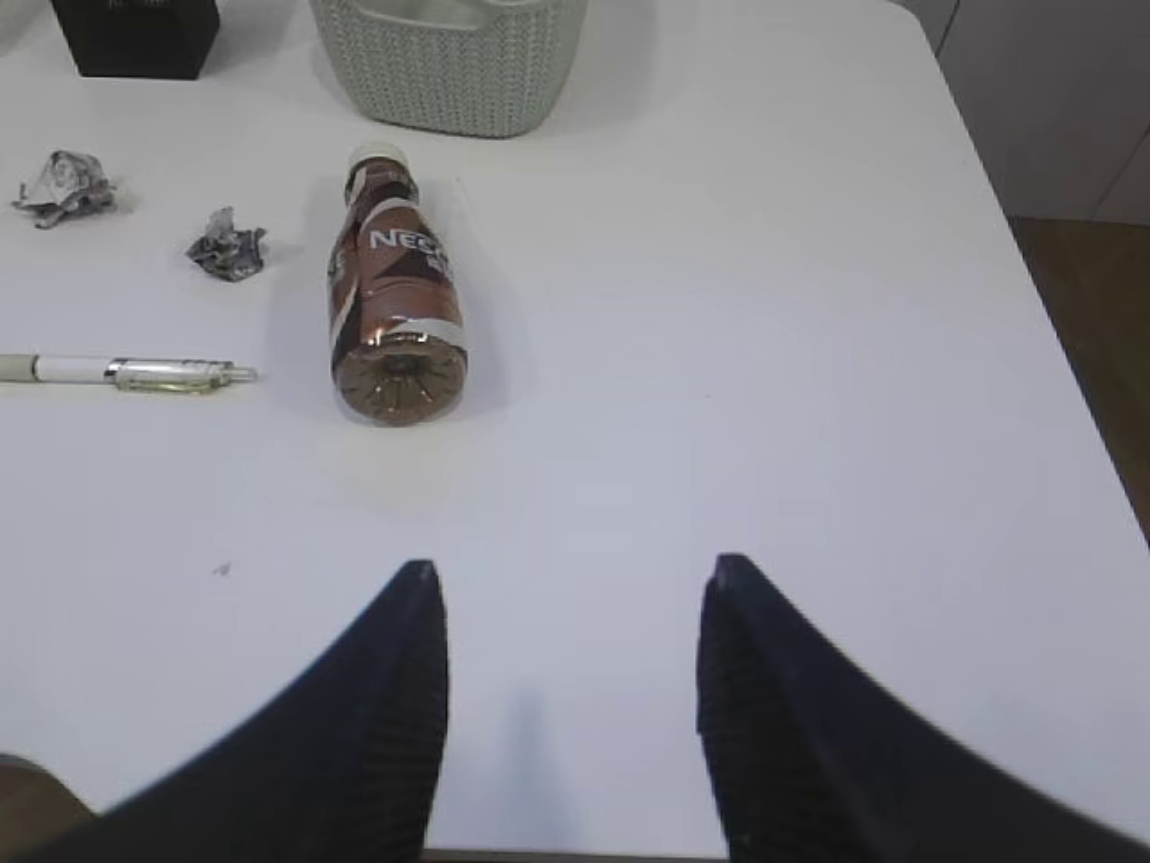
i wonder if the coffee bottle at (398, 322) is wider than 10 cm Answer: nope
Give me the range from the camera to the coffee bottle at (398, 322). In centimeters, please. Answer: Approximately 36.3 cm.
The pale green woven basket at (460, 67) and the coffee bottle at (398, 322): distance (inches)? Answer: Just about 7.8 in.
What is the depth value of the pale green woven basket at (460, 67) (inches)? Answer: Roughly 19.3 in from the viewpoint.
